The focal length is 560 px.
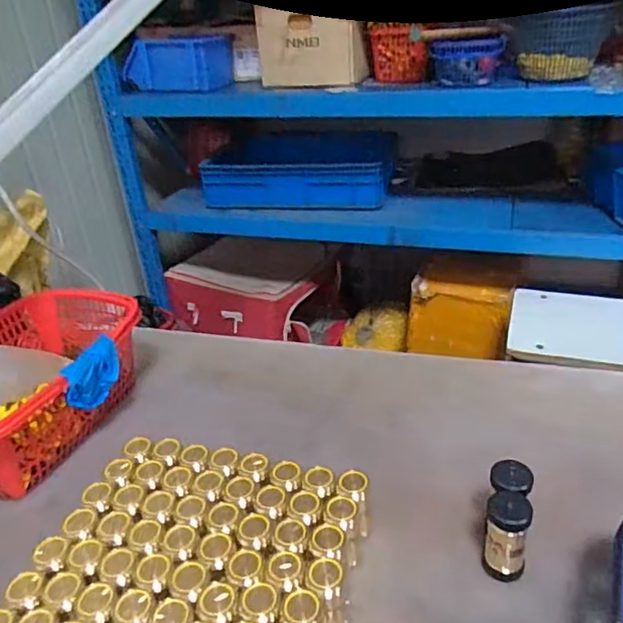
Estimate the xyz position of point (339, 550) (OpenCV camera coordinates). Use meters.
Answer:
(0.023, 0.195, 0.456)

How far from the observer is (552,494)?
54.5 cm

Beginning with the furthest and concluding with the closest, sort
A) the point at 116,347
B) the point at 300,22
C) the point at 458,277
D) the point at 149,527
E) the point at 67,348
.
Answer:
the point at 458,277 → the point at 300,22 → the point at 67,348 → the point at 116,347 → the point at 149,527

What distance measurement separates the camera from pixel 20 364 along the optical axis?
0.664m

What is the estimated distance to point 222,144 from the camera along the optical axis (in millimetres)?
1641

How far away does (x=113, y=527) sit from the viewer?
0.493 m

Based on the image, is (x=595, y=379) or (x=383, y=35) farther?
(x=383, y=35)

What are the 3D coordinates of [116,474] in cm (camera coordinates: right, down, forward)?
(-18.8, 15.6, 53.6)

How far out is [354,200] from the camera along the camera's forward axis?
1411 mm

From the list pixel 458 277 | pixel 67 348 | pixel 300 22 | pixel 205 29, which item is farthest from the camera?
pixel 205 29

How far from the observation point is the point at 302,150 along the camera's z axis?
61.19 inches

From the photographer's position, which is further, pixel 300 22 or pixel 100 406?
pixel 300 22

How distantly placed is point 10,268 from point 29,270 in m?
0.041

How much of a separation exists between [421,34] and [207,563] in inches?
42.66

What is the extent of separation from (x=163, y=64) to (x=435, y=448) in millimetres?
1146

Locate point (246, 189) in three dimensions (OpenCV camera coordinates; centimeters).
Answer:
(-16.9, -31.8, 145.9)

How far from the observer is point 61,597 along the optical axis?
43.6cm

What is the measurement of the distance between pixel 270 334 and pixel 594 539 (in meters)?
1.133

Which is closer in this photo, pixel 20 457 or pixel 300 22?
pixel 20 457

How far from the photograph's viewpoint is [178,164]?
1612 mm

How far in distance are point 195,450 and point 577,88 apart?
97.0 cm

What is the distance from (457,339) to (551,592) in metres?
0.974

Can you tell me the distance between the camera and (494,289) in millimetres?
1415
